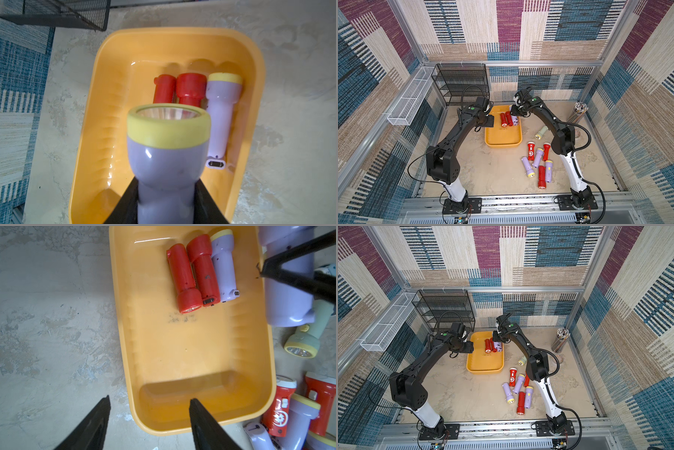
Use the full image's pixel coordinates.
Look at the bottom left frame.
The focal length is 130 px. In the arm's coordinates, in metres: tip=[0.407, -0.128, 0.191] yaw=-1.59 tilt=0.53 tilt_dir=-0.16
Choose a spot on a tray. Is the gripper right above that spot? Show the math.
Tray: at (171, 352)
Going straight down, the gripper lands at: (145, 365)
Gap right in the image ≈ 0.055 m
Gap up in the image ≈ 0.025 m
Image right, in the arm's axes = (cos(yaw), sin(yaw)) = (cos(-1.59), sin(-1.59)) = (-0.019, -1.000)
Image up, in the arm's axes = (-sin(yaw), cos(yaw)) = (1.000, -0.019)
Move = gap right · image right + gap up · image up = 0.055 · (-0.019, -1.000) + 0.025 · (1.000, -0.019) = (0.024, -0.055) m
Target = tip + move = (0.407, -0.128) + (0.024, -0.055) = (0.431, -0.183) m
Distance to move = √(0.024² + (-0.055)²) = 0.060 m
Lined up (within 0.02 m)? 0.060 ≥ 0.02, so no
